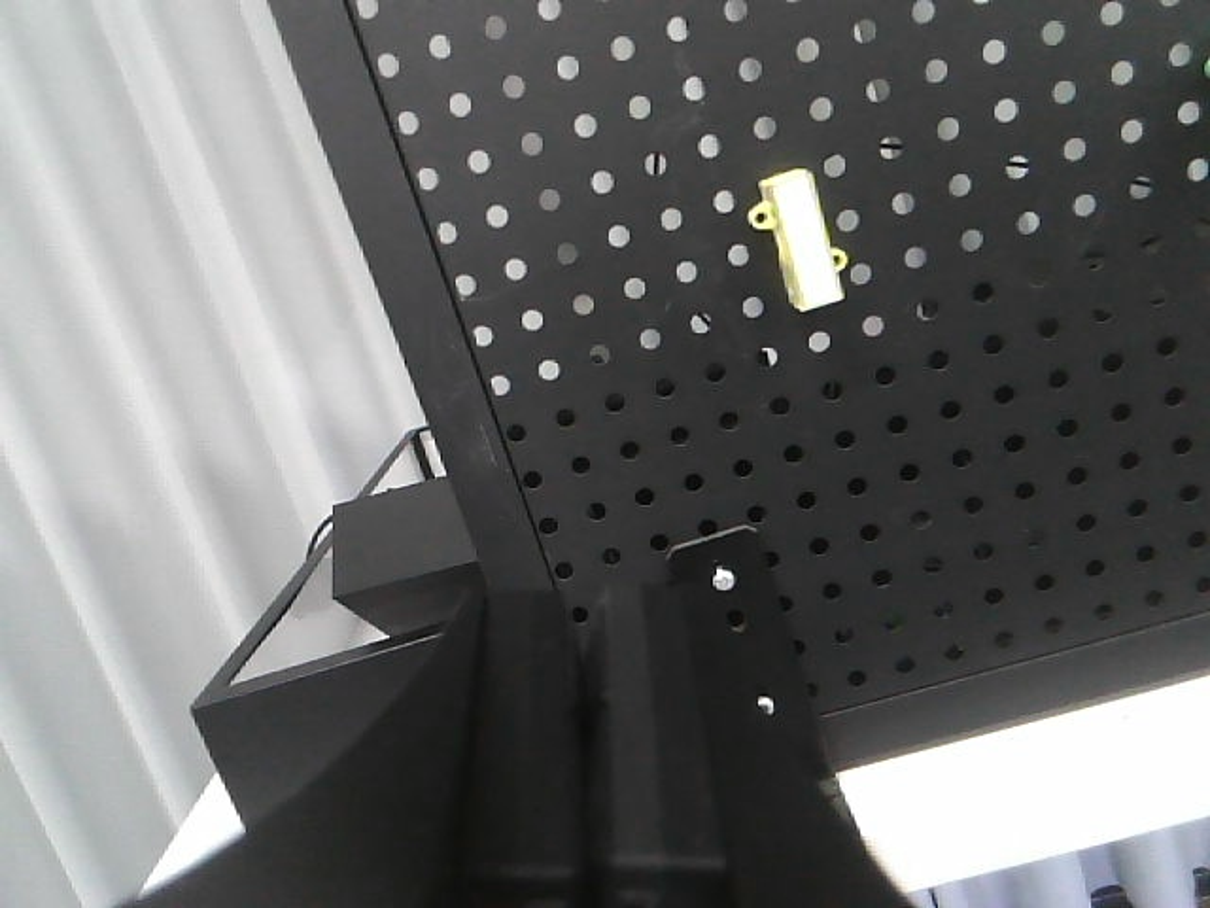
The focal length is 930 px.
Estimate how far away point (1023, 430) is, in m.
0.28
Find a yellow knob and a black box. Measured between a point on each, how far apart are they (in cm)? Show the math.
Yellow knob: pixel (802, 237), depth ≈ 25.2 cm
Black box: pixel (397, 549), depth ≈ 35.0 cm
Difference across the image ≈ 16.2 cm
Depth difference = 35.0 − 25.2 = 9.8 cm
Distance = √(difference across the image² + depth difference²) = √(16.2² + 9.8²) = 18.9 cm
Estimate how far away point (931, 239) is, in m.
0.27
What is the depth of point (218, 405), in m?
1.04
